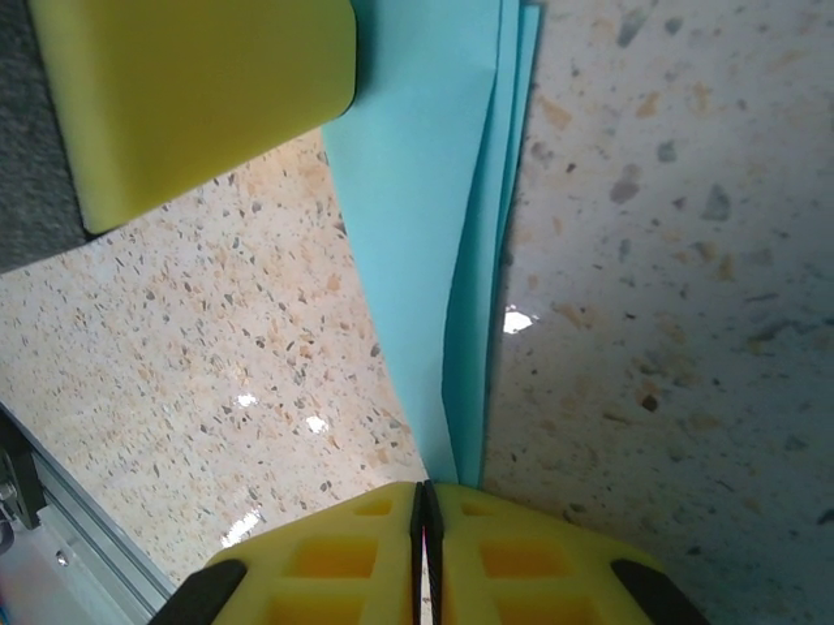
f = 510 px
(1) how far the paper near (437, 222) from gripper fingers
(Unit: centimetres) Return JSON.
Solution: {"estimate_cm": 5.2}
